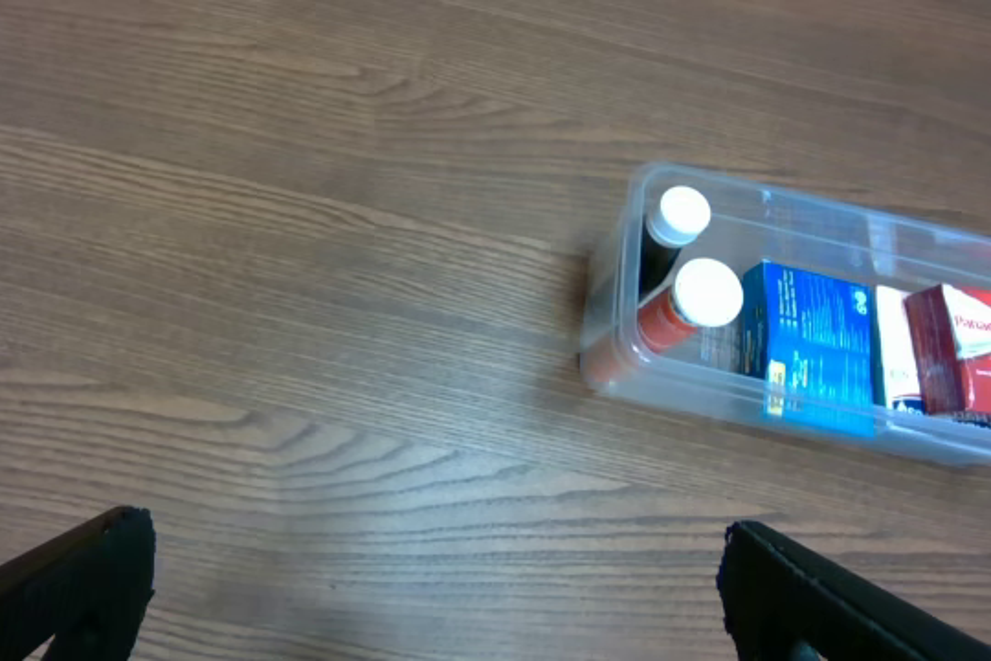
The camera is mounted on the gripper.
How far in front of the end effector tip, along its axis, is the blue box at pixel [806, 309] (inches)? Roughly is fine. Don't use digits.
twelve inches
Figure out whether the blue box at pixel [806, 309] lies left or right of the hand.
right
